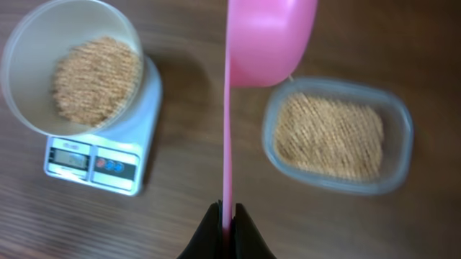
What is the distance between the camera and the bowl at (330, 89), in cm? The distance between the lens and the bowl at (330, 89) is 27.7cm.
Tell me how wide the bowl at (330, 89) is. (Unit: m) The estimated width of the bowl at (330, 89) is 0.166m.
